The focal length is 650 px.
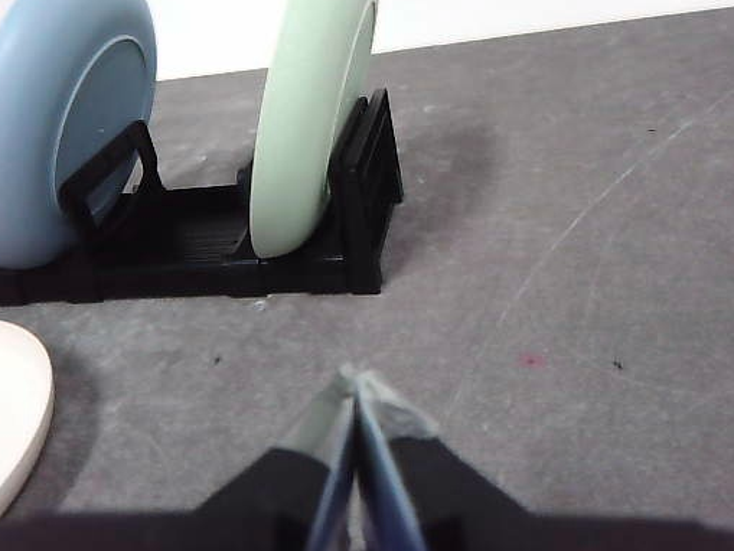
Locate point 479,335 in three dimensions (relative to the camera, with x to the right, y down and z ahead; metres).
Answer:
(0.056, 0.030, 0.323)

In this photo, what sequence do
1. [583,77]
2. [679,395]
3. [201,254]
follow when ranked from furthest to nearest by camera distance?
[583,77] → [201,254] → [679,395]

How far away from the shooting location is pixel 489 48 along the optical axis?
691 mm

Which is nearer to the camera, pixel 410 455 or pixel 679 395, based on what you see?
pixel 410 455

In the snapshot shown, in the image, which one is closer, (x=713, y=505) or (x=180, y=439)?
(x=713, y=505)

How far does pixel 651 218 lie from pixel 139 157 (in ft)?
1.21

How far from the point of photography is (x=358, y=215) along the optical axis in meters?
0.34

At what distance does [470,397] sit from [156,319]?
0.20m

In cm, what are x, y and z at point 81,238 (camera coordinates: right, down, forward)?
(-17.2, -2.2, 38.9)

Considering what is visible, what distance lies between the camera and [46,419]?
11.89 inches

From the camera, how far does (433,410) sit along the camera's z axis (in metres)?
0.29

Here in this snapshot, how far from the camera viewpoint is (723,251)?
34.3 cm

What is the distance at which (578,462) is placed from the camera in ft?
0.83

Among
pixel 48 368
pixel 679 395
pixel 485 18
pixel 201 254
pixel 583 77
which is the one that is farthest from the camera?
pixel 485 18

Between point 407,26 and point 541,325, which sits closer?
point 541,325

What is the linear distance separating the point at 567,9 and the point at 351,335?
53.7cm

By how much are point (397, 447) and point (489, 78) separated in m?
0.58

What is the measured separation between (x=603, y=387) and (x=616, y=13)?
0.56 m

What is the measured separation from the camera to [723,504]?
9.04 inches

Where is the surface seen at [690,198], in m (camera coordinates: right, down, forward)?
(0.191, -0.046, 0.389)

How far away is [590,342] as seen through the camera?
305mm

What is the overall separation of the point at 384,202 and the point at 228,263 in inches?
4.14

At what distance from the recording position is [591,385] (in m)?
0.28
